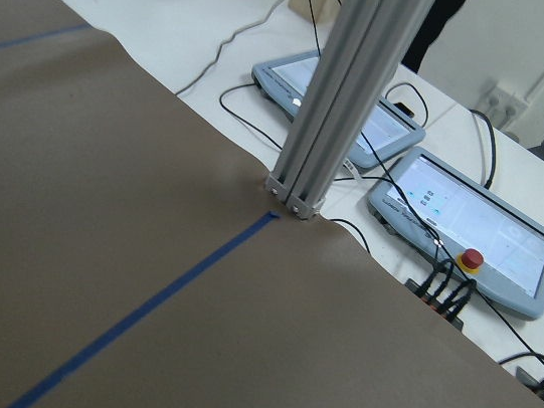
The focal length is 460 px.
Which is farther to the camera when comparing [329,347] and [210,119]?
[210,119]

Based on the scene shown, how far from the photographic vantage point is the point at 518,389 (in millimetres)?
471

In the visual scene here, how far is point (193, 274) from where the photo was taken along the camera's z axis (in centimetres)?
44.8

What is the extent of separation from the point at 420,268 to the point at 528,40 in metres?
1.767

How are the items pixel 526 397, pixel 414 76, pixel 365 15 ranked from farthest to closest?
pixel 414 76, pixel 526 397, pixel 365 15

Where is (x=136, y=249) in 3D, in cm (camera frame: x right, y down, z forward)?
(-13.1, 4.4, 44.8)

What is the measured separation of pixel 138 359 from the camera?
1.243 ft

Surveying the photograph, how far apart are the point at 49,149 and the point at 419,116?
0.745 meters

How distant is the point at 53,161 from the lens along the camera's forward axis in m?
0.490

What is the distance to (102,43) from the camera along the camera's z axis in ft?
2.108

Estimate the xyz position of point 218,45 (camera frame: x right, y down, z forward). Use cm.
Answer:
(-10.7, -31.8, 94.2)

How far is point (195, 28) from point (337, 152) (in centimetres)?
62.2

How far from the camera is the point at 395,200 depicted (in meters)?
0.734

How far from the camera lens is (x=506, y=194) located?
0.887 metres

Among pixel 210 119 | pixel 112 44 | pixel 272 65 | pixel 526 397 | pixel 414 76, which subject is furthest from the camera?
pixel 414 76

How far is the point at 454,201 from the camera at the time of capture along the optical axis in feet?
2.558

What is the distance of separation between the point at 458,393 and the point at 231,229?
278mm

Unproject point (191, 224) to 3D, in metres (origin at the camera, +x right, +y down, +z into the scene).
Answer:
(-0.085, 0.022, 0.488)

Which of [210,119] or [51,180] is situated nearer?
[51,180]

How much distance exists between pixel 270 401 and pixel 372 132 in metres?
0.570

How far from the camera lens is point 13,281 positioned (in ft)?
1.283

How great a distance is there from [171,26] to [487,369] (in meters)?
0.816

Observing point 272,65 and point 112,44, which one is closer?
point 112,44
